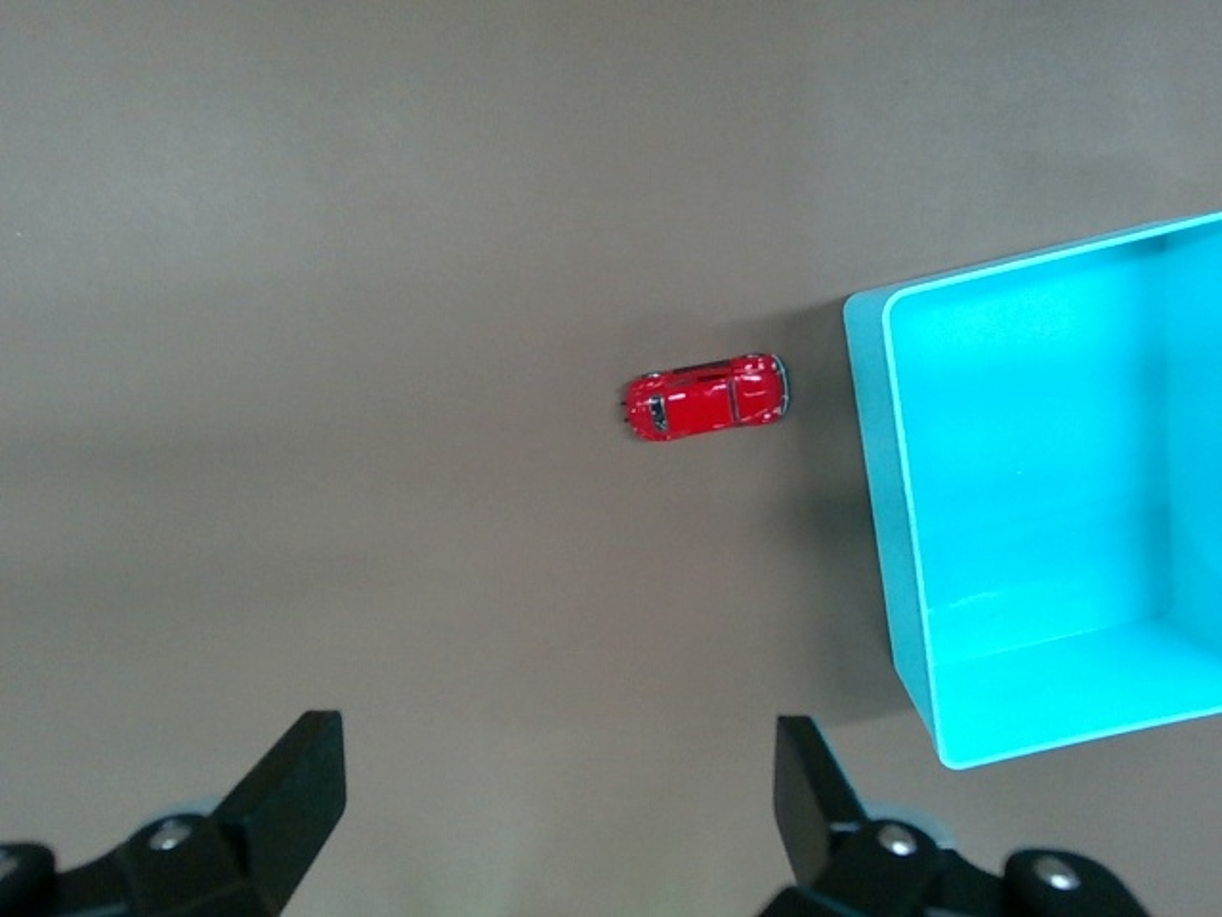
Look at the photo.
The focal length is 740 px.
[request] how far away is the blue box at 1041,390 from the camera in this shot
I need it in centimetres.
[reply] Depth: 52.3 centimetres.
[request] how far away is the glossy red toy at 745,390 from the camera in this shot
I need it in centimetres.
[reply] Depth: 49.4 centimetres.
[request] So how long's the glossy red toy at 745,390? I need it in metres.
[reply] Approximately 0.112 metres.
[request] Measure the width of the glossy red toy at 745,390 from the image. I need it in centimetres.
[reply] Just about 4.4 centimetres.
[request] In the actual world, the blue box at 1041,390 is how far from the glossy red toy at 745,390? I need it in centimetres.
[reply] 21.9 centimetres or so.
